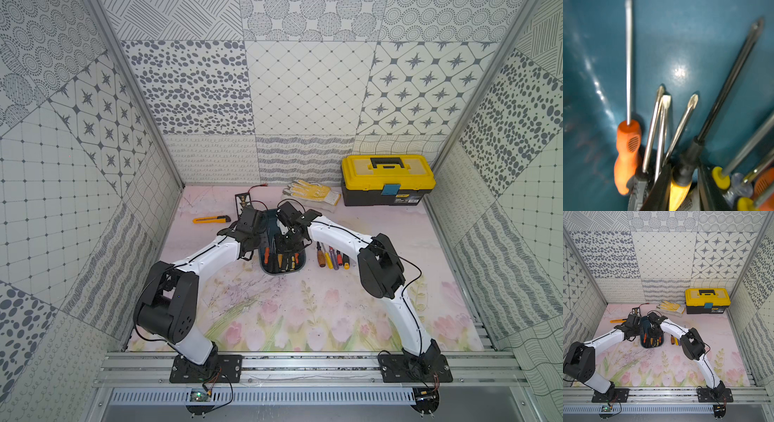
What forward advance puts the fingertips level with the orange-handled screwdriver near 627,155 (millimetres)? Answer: 7 mm
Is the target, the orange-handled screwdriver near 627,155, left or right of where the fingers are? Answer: Left
